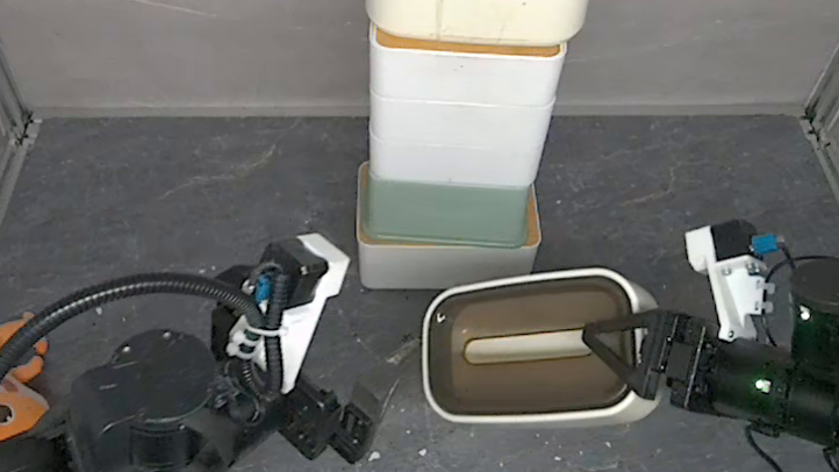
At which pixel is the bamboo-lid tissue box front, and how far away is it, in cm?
(449, 140), 86.5 cm
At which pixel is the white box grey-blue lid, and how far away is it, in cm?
(449, 140), 86.5 cm
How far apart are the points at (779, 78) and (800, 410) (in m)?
0.803
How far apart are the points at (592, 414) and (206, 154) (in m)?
0.703
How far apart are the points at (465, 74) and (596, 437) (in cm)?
43.4
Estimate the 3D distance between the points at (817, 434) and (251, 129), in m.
0.848
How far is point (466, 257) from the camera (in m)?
0.986
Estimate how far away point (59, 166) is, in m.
1.173
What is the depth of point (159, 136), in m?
1.205
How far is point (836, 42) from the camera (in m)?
1.187
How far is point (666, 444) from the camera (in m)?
0.919
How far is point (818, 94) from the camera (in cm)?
124.8
